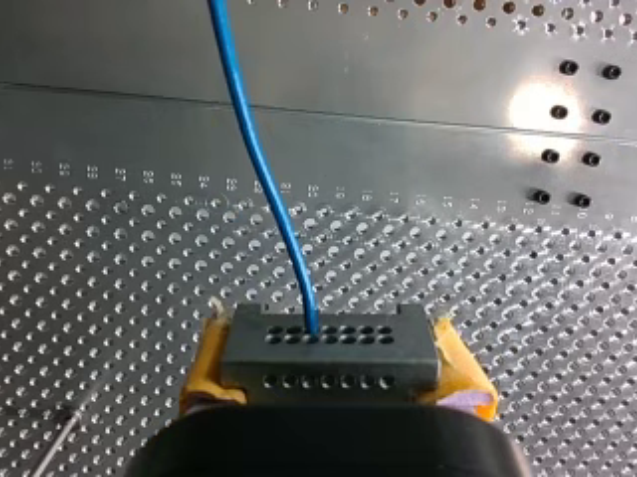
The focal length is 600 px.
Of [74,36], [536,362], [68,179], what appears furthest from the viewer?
[536,362]

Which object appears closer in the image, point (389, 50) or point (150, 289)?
point (389, 50)

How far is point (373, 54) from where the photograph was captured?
1.357 ft

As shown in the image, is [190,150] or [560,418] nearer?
[190,150]

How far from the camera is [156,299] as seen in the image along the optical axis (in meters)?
0.463

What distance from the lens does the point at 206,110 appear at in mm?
423

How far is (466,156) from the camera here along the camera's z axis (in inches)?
17.06

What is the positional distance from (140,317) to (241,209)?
119mm

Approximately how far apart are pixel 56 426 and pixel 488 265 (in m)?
0.374

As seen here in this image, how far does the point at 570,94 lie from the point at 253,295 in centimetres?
27.1

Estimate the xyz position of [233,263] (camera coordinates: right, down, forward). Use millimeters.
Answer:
(-64, 19, 455)

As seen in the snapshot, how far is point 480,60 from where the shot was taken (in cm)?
41.5

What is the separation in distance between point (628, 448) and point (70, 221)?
487 mm

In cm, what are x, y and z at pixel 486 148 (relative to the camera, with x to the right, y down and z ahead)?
(12.0, -6.5, 43.2)

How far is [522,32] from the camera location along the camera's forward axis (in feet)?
1.347

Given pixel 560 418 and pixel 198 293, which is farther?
pixel 560 418

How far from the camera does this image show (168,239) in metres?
0.449

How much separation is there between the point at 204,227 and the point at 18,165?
0.450ft

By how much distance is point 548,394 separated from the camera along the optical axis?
48.8 cm

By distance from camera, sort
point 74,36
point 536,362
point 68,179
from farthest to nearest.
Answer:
point 536,362 → point 68,179 → point 74,36

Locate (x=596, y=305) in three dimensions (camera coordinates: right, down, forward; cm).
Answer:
(21.6, 5.2, 46.6)

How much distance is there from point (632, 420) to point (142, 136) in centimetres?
45.1

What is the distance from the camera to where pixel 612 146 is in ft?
1.417
